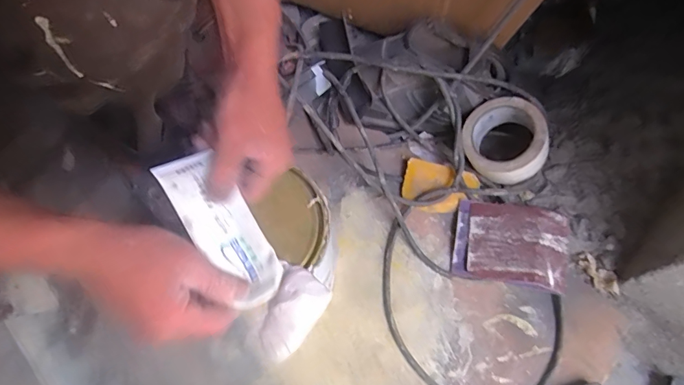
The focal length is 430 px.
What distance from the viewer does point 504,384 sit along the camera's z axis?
0.502 m

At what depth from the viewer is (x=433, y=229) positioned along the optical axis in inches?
23.15

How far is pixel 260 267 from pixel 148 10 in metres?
0.193

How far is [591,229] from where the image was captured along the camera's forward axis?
22.75 inches

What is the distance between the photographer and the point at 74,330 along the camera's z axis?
21.08 inches

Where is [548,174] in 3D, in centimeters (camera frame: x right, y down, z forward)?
(28.8, -2.6, 60.7)

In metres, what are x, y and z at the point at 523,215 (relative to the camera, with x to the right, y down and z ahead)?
(0.236, 0.030, 0.568)

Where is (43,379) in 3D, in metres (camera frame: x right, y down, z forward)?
(-0.351, 0.220, 0.513)

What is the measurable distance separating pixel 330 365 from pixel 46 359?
0.340 metres

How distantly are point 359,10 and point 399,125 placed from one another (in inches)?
6.97

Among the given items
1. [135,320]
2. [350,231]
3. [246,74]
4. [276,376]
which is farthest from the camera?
[350,231]

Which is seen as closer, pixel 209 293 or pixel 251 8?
pixel 209 293

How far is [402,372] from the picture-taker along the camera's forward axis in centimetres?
50.6

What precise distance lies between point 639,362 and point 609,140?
27.9 cm

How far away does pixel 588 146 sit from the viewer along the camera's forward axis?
0.587 metres

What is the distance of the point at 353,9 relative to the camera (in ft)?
2.092

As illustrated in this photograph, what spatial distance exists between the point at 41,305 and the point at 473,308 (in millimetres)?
540

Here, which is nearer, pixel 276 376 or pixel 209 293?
pixel 209 293

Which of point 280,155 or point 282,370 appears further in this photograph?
point 282,370

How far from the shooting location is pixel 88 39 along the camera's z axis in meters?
0.262

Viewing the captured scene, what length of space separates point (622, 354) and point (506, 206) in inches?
8.61

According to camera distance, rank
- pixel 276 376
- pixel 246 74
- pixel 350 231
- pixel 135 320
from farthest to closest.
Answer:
pixel 350 231 → pixel 276 376 → pixel 246 74 → pixel 135 320

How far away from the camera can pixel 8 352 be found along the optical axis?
52.6 centimetres
